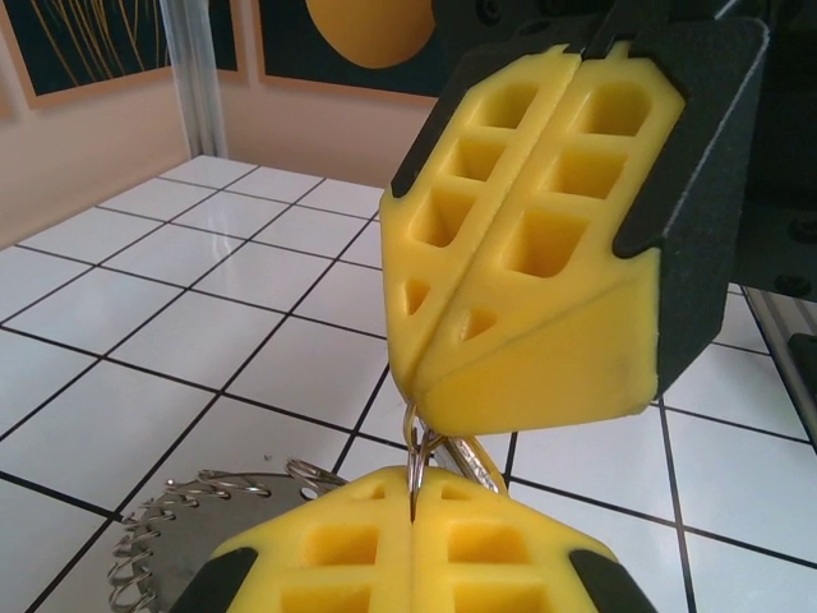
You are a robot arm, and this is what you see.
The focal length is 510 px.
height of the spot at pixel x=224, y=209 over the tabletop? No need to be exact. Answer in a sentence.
Relative to the tabletop, the height of the spot at pixel x=224, y=209 is 0 mm.
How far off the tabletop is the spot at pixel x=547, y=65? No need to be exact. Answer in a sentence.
Relative to the tabletop, the height of the spot at pixel x=547, y=65 is 244 mm.
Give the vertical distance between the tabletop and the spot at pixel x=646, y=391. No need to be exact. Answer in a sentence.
Measured up from the tabletop, the spot at pixel x=646, y=391 is at 205 mm.
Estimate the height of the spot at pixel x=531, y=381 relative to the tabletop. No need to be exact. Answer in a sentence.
Measured up from the tabletop, the spot at pixel x=531, y=381 is at 208 mm.
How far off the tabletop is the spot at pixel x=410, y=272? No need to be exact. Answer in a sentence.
Relative to the tabletop, the height of the spot at pixel x=410, y=272 is 215 mm.
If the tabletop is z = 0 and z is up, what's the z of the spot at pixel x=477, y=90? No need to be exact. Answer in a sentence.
Relative to the tabletop, the height of the spot at pixel x=477, y=90 is 238 mm.
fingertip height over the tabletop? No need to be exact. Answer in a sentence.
The tool tip's height over the tabletop is 176 mm.
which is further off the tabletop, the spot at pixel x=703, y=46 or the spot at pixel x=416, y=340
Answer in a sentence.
Of the spot at pixel x=703, y=46 and the spot at pixel x=416, y=340, the spot at pixel x=703, y=46 is higher.
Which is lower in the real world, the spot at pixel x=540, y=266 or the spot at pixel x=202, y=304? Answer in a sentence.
Of the spot at pixel x=540, y=266 and the spot at pixel x=202, y=304, the spot at pixel x=202, y=304 is lower.
